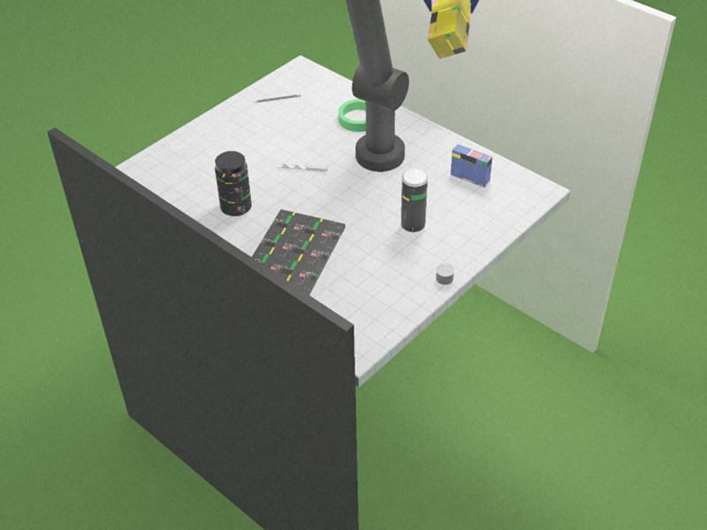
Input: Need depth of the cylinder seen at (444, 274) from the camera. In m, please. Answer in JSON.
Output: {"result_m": 2.0}
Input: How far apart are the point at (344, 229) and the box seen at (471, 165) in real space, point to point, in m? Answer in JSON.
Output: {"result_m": 0.3}
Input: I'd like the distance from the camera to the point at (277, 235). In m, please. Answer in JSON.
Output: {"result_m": 2.1}
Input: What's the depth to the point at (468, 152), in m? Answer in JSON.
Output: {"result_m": 2.2}
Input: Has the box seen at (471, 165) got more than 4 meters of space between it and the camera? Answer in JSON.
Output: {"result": false}
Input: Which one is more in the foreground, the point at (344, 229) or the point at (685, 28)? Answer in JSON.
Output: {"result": "point at (344, 229)"}
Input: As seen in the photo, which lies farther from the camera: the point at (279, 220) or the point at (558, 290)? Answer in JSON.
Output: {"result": "point at (558, 290)"}
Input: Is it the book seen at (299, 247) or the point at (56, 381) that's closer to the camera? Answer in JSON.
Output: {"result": "book seen at (299, 247)"}
